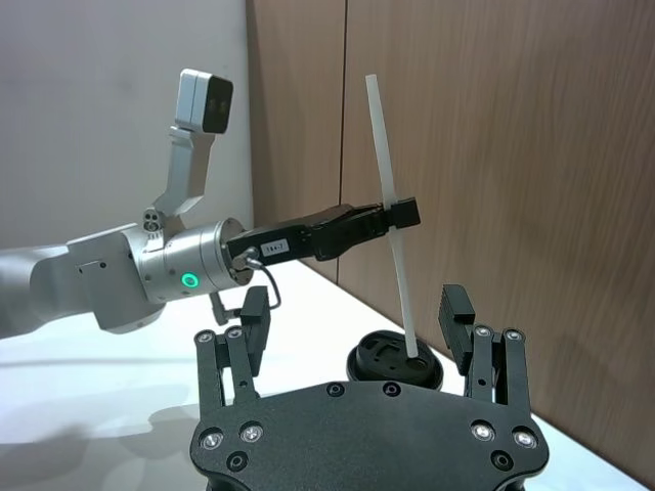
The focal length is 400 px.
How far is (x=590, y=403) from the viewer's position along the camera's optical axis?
39.1 cm

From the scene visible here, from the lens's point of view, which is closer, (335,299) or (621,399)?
(621,399)

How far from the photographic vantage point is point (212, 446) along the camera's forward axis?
0.109 meters

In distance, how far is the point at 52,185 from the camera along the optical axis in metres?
0.784

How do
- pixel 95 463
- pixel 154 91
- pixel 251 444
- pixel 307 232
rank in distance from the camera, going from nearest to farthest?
pixel 251 444 < pixel 307 232 < pixel 95 463 < pixel 154 91

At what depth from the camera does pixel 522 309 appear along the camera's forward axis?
17.16 inches

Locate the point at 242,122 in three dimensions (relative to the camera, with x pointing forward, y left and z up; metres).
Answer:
(0.946, 0.206, 0.290)

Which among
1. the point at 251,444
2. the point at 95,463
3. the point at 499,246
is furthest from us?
the point at 499,246

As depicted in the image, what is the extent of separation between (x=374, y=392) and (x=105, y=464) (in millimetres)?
370

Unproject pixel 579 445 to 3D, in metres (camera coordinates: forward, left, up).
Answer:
(0.404, -0.254, -0.204)

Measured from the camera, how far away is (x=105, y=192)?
2.760 ft

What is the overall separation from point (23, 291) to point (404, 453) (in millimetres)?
336

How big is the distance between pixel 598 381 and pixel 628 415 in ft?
0.115

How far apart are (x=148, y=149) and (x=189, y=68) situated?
193 mm

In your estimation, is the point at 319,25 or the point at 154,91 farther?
the point at 154,91

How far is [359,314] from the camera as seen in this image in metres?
0.661

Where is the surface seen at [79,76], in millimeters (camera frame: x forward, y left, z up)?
(742, 467, 316)

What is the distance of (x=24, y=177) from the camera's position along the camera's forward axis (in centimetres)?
75.4

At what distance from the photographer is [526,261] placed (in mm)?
424

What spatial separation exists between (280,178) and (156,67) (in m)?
0.333

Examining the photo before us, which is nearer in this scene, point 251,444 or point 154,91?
point 251,444

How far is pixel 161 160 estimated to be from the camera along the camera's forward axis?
877 millimetres

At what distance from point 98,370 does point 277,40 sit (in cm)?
64.8
